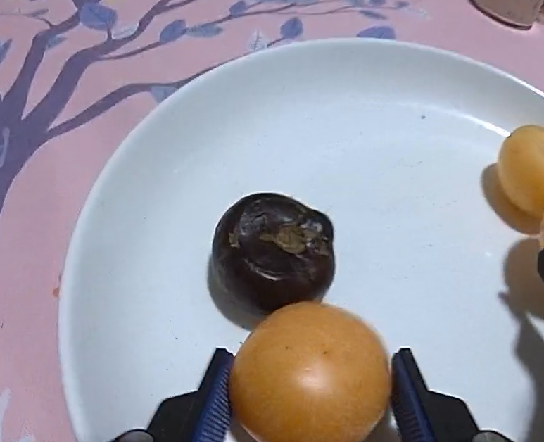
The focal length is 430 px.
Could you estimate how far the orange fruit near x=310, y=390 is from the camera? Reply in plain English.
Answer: In camera coordinates, the orange fruit near x=310, y=390 has a depth of 95 mm.
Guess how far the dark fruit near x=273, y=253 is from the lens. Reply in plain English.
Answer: The depth at the dark fruit near x=273, y=253 is 129 mm.
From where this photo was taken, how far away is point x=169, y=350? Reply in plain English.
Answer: The photo places point x=169, y=350 at a depth of 129 mm.
